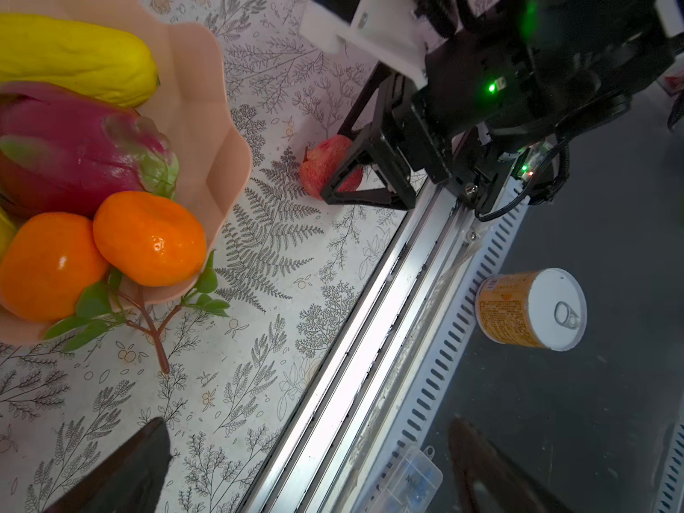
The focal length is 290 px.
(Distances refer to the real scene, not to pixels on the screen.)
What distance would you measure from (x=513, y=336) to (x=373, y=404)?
0.158 meters

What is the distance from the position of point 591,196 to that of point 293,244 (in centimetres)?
42.8

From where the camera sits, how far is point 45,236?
14.4 cm

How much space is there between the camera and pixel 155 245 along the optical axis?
0.155 m

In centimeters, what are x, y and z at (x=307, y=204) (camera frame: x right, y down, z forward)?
(-3.7, -4.9, 29.6)

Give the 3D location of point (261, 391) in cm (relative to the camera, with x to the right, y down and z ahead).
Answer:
(-7.6, 11.7, 25.6)

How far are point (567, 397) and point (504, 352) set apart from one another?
104 millimetres

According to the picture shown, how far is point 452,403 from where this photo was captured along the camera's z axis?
31.7 centimetres

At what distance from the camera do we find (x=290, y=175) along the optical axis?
294 mm

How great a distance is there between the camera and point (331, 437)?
27.1cm

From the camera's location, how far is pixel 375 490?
27.0 cm

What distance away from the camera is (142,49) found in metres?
0.201

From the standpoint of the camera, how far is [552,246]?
0.403 m

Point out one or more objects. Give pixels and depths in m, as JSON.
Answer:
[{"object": "fruit bowl", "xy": [219, 146], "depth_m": 0.221}]

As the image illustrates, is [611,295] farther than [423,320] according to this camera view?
Yes

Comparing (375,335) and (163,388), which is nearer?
(163,388)

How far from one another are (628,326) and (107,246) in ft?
1.943

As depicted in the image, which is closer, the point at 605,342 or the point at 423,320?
the point at 423,320
